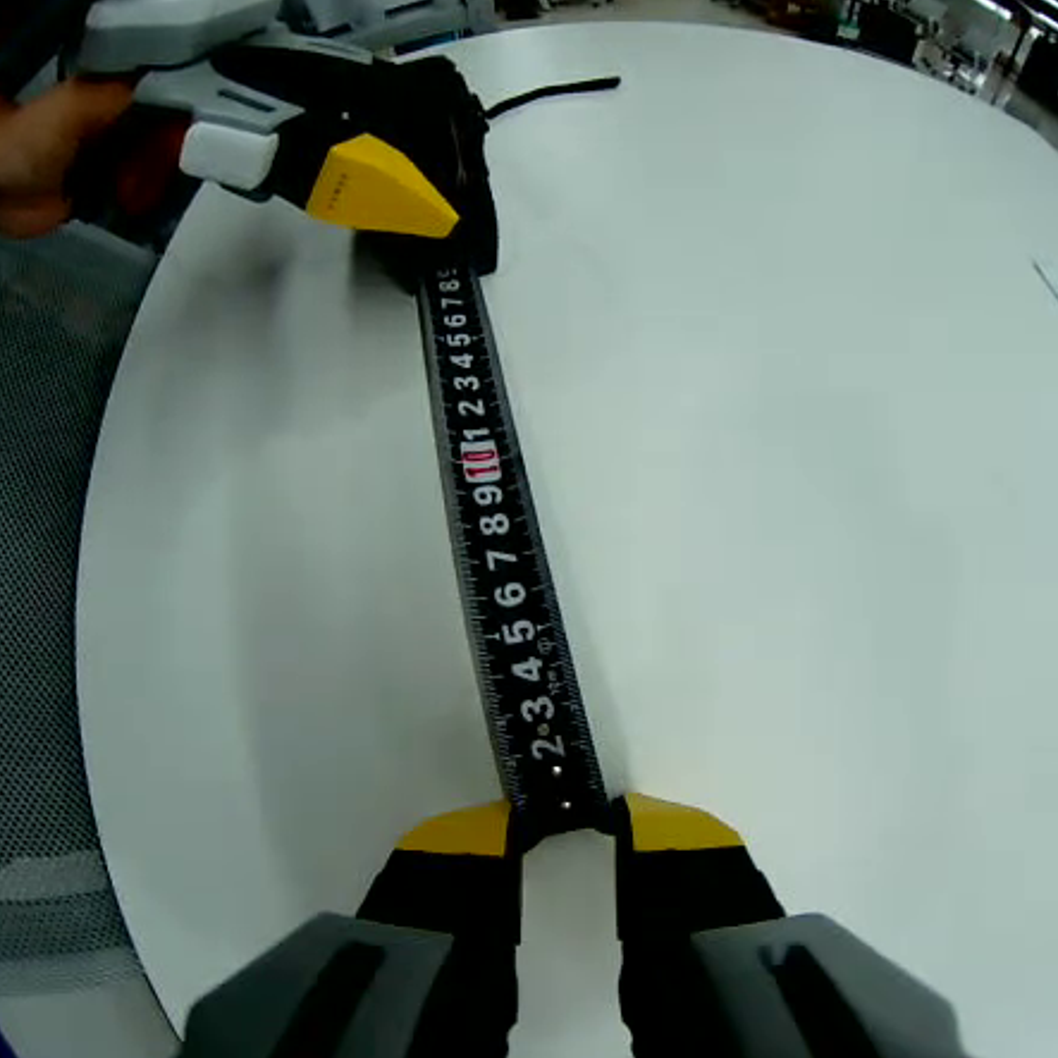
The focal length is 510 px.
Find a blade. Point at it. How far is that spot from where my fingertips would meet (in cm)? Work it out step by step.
Where the fingertips would meet: pixel (587, 793), depth ≈ 12.5 cm
Blade: pixel (505, 545), depth ≈ 12.6 cm
Forward = object depth − fingertip depth = 12.6 − 12.5 = 0.1 cm
Right of the fingertips ≈ -2.1 cm
Down from the fingertips ≈ -6.6 cm
Straight-line distance = √(forward² + right² + down²) = √(0.1² + (-2.1)² + (-6.6)²) = 6.9 cm
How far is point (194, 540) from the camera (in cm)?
15.0
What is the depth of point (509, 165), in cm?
19.6
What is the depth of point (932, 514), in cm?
13.9
